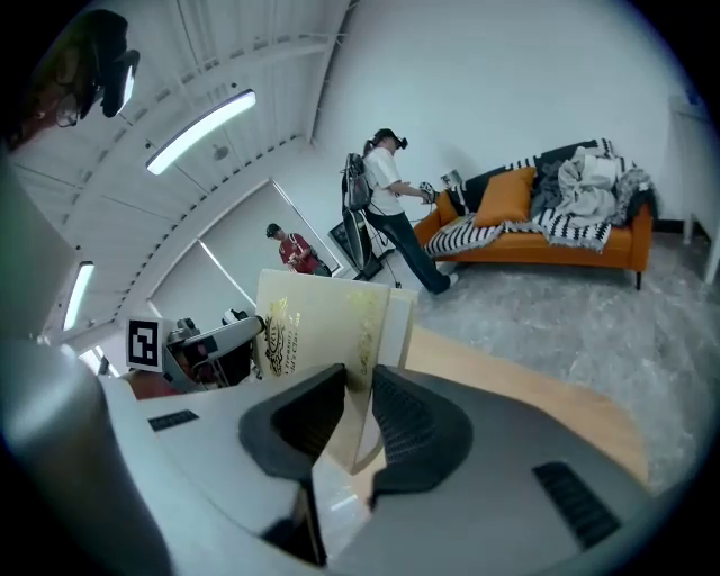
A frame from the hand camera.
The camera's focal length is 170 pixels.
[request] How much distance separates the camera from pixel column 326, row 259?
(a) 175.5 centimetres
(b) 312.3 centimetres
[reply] b
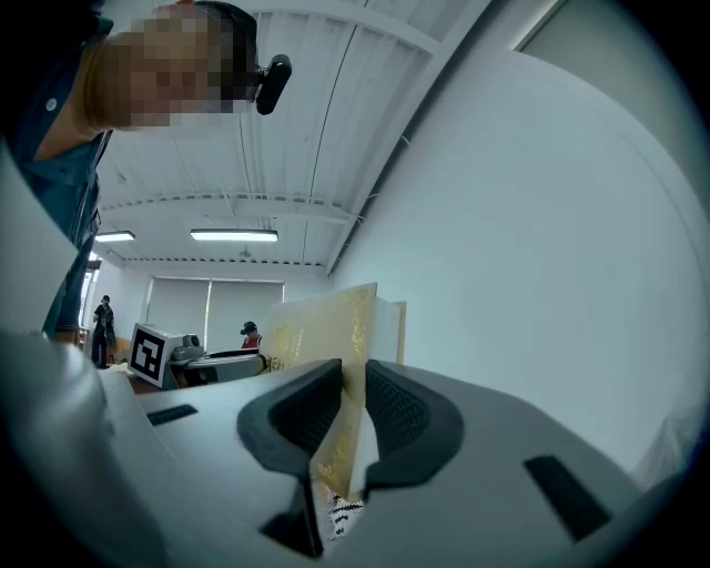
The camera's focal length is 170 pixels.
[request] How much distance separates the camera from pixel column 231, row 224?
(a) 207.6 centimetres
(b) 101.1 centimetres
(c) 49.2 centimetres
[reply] a
